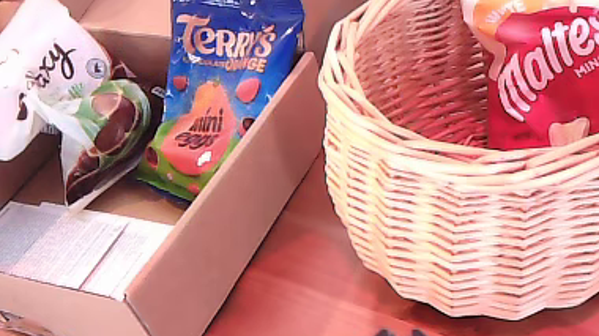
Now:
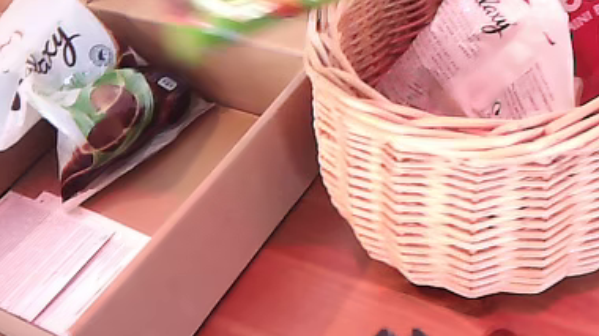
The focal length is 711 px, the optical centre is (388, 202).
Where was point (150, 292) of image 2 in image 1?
[154, 310]
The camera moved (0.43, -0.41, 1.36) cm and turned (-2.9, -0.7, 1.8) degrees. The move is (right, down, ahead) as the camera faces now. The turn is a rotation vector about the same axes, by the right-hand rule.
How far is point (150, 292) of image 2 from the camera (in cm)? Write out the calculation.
In image 1: (154, 310)
Lens distortion: small
Corrected for the turn = (154, 310) rotated by (2.9, 0.7, -1.8) degrees = (168, 280)
Parallax in x = 168 - 150 = 18 px
Pixels from centre = 168 - 388 = -220 px
Depth = (focal length * move right - pixels from centre * move ahead) / parallax = (711 * 0.43 - (-220) * 1.36) / 18 = (305.73 - (-299.2)) / 18 = 604.93 / 18 = 33.6 cm
